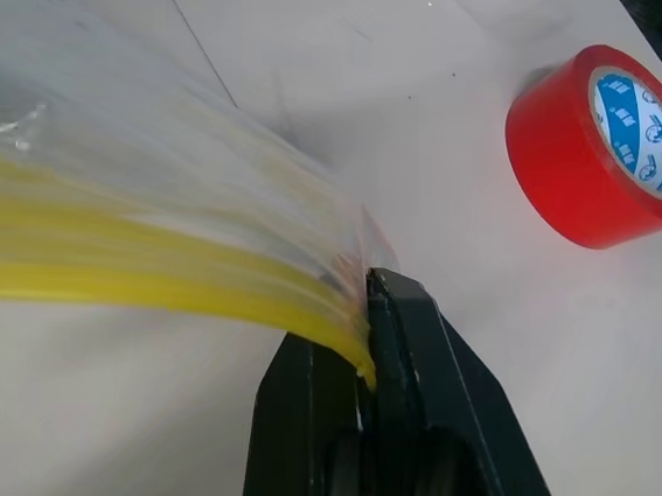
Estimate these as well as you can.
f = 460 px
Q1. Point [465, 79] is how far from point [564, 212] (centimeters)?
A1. 9.5

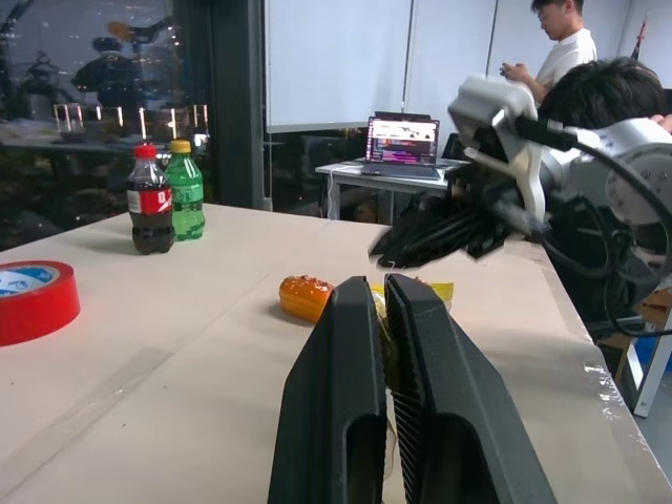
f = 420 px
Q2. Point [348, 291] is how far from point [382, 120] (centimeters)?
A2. 157.1

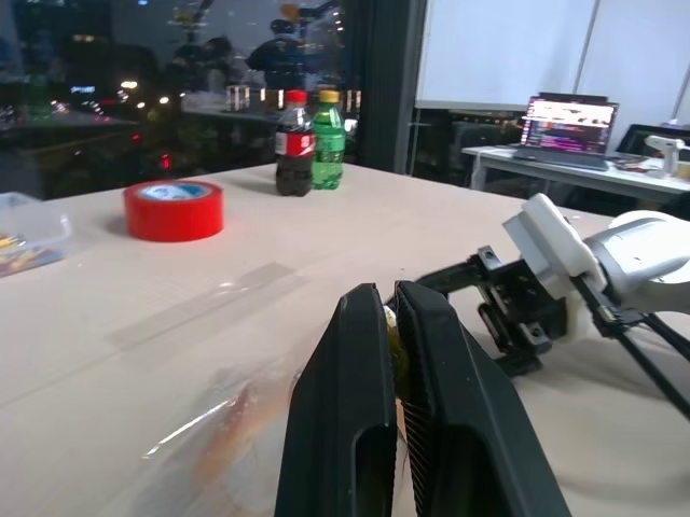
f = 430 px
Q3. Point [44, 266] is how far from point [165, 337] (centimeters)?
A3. 18.4

